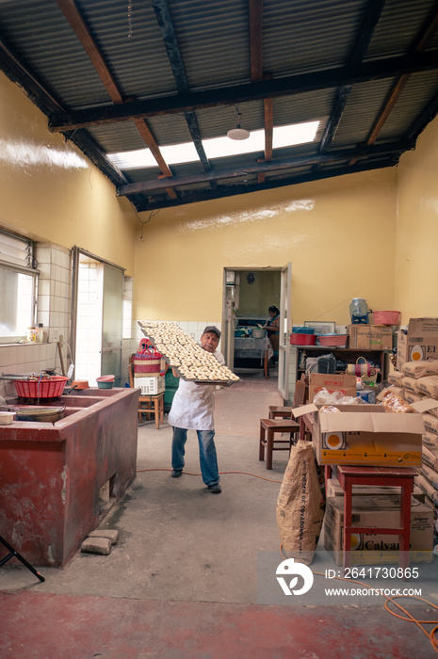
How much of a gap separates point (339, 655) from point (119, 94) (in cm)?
479

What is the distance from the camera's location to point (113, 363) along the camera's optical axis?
7.13 m

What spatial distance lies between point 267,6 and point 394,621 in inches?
172

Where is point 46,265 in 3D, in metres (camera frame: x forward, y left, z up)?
(4.84, 1.90, 0.71)

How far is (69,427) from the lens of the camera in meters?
2.60

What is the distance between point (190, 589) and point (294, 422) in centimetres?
255

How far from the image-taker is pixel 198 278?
8.30 meters

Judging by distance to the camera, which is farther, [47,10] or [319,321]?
[319,321]

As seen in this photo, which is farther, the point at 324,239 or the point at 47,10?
the point at 324,239

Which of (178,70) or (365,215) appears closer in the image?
(178,70)

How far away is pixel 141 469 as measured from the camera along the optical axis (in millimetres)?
4426

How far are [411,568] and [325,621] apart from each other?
32.3 inches

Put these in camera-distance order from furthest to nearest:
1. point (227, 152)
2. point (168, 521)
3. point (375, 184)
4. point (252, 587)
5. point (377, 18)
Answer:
point (375, 184) > point (227, 152) > point (377, 18) > point (168, 521) > point (252, 587)

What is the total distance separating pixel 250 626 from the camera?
2.10 metres

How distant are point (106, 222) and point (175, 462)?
403 cm

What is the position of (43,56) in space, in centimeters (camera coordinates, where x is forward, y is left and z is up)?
(391, 155, 242)

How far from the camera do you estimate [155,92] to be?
457cm

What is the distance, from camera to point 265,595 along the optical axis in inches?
92.9

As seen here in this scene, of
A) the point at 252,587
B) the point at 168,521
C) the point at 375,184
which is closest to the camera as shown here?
the point at 252,587

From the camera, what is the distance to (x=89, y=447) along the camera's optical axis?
116 inches

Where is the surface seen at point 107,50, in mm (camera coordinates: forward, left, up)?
(3865, 976, 2453)

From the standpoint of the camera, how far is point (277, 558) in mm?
2752

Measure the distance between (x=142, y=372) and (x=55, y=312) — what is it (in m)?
1.64
